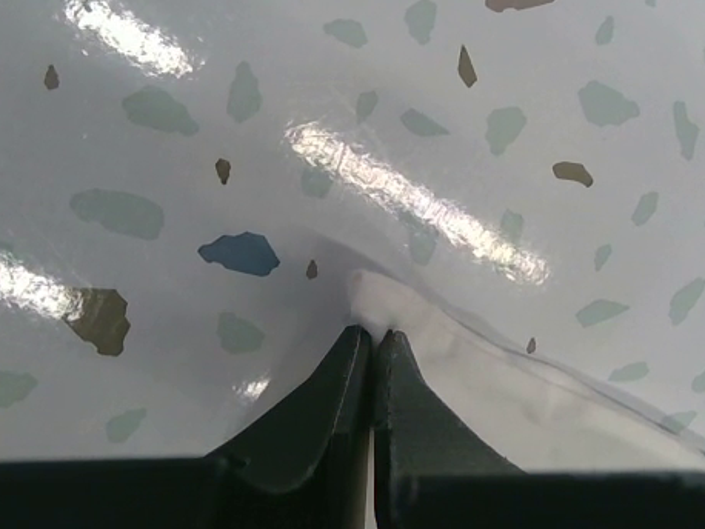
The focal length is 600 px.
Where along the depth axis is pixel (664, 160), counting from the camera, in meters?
About 0.174 m.
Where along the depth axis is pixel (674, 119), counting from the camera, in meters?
About 0.171 m.
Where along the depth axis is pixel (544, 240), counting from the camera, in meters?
About 0.173 m.
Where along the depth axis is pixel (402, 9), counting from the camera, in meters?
About 0.149 m.
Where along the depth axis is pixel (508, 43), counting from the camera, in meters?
About 0.156 m.
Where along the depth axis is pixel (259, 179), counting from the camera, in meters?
About 0.154 m.
